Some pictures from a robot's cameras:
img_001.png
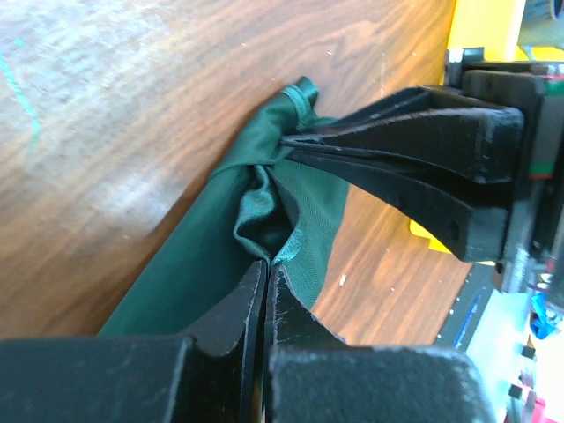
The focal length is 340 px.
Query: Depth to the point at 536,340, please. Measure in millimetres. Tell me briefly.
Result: Roughly 881 millimeters from the viewpoint.
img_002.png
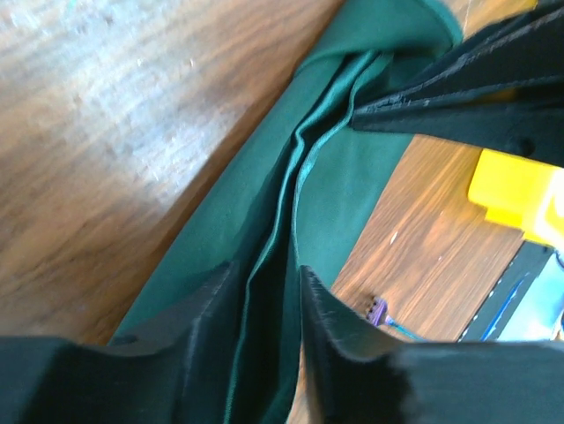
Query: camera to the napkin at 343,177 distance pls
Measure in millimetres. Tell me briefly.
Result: Approximately 178 millimeters.
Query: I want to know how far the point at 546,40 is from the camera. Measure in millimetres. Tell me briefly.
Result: About 101 millimeters from the camera.
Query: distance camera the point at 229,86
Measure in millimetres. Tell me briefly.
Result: Close to 138 millimeters.
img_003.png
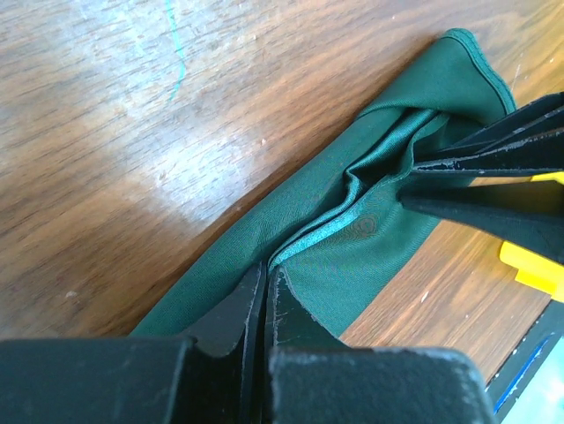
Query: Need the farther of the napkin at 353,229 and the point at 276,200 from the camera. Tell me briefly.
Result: The napkin at 353,229 is more distant.
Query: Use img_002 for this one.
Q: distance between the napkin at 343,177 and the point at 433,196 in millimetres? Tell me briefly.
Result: Close to 128 millimeters.
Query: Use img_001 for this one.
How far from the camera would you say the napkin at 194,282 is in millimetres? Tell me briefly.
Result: 169 millimeters from the camera.
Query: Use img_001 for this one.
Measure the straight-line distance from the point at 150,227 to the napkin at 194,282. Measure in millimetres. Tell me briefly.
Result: Around 34 millimeters.
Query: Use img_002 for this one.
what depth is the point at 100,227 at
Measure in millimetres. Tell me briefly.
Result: 121 millimeters, roughly.
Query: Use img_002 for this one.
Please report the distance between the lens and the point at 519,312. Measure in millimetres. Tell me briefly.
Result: Estimated at 544 millimeters.
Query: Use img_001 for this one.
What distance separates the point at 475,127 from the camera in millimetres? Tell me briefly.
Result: Around 105 millimeters.
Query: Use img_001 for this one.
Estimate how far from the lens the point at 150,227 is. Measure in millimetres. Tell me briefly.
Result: About 162 millimeters.
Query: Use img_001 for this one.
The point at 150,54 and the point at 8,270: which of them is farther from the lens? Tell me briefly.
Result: The point at 150,54, I'd say.
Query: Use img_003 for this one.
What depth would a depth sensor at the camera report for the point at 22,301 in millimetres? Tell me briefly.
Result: Approximately 105 millimeters.
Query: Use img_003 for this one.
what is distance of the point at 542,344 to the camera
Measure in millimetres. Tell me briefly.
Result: Looks like 479 millimeters.
